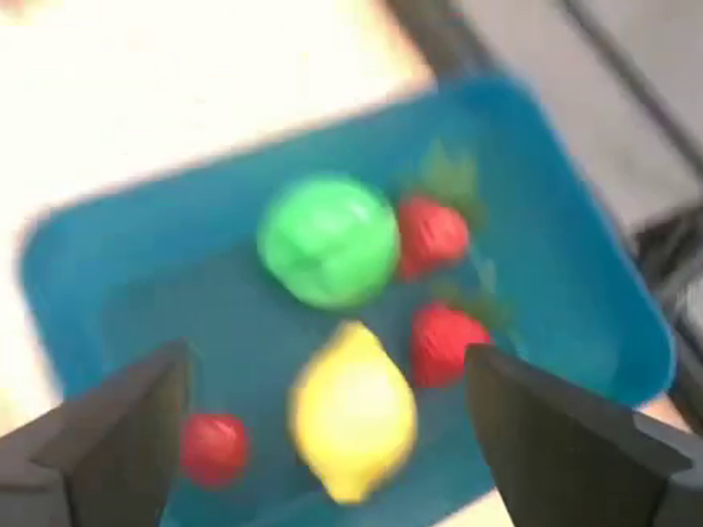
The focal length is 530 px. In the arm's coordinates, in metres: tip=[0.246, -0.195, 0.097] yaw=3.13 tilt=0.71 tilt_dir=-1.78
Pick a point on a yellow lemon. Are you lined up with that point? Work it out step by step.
Yellow lemon: pixel (351, 411)
Where the gripper would land if lowered vertically: (262, 419)
Gap right in the image ≈ 0.023 m
Gap up in the image ≈ -0.001 m
Image right, in the arm's axes = (cos(yaw), sin(yaw)) = (cos(3.13), sin(3.13)) = (-1.000, 0.012)
Image up, in the arm's axes = (-sin(yaw), cos(yaw)) = (-0.012, -1.000)
Move = gap right × image right + gap up × image up = 0.023 × (-1.000, 0.012) + (-0.001) × (-0.012, -1.000) = (-0.023, 0.001) m
Goal = tip + move = (0.246, -0.195) + (-0.023, 0.001) = (0.223, -0.194) m
Length of the move = √((-0.023)² + 0.001²) = 0.023 m
Lined up (within 0.02 m)? 0.023 ≥ 0.02, so no
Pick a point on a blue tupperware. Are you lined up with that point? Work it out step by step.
Blue tupperware: pixel (75, 291)
Where the gripper would land if lowered vertically: (262, 419)
Gap right in the image ≈ -0.074 m
Gap up in the image ≈ 0.043 m
Image right, in the arm's axes = (cos(yaw), sin(yaw)) = (cos(3.13), sin(3.13)) = (-1.000, 0.012)
Image up, in the arm's axes = (-sin(yaw), cos(yaw)) = (-0.012, -1.000)
Move = gap right × image right + gap up × image up = -0.074 × (-1.000, 0.012) + 0.043 × (-0.012, -1.000) = (0.073, -0.044) m
Goal = tip + move = (0.246, -0.195) + (0.073, -0.044) = (0.319, -0.239) m
Length of the move = √(0.073² + (-0.044)²) = 0.085 m
Lined up (within 0.02 m)? 0.085 ≥ 0.02, so no
